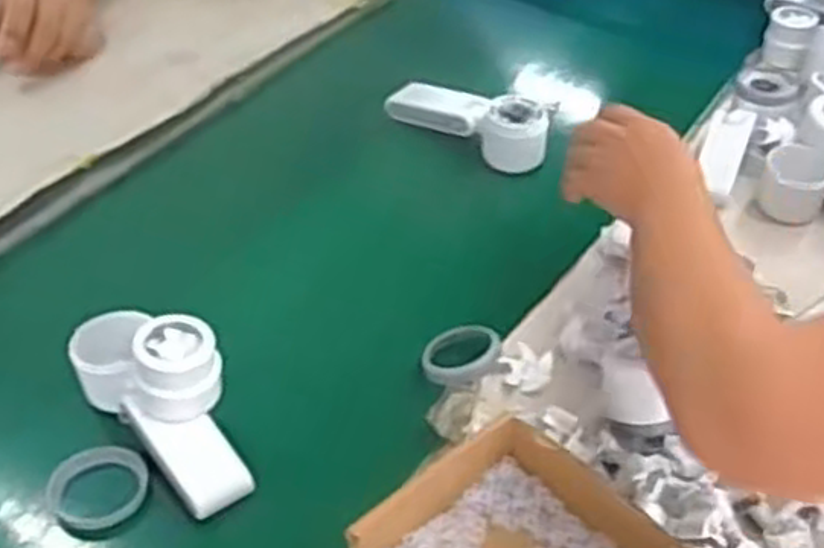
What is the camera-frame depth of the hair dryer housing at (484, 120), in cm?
98.9
